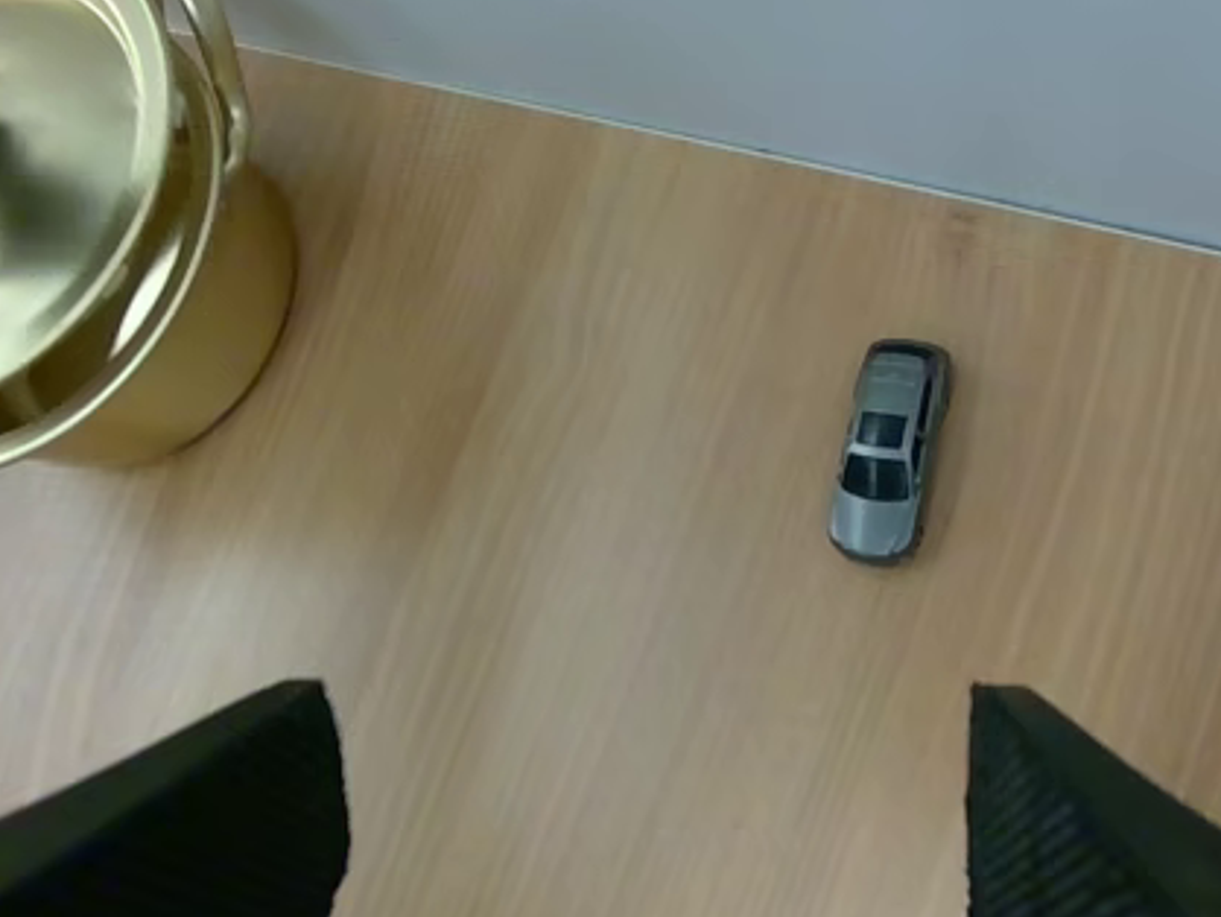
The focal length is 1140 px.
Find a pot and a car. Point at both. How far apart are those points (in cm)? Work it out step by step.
Pot: at (118, 337), depth ≈ 33.5 cm
Car: at (886, 454), depth ≈ 32.0 cm
Offset in the image plane ≈ 23.0 cm
Depth offset = 33.5 - 32.0 = 1.5 cm
Total distance = sqrt(offset in the image plane^2 + depth offset^2) = sqrt(23.0^2 + 1.5^2) = 23.0 cm
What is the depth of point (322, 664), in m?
0.372
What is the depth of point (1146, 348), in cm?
33.0
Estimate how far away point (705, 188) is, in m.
0.384
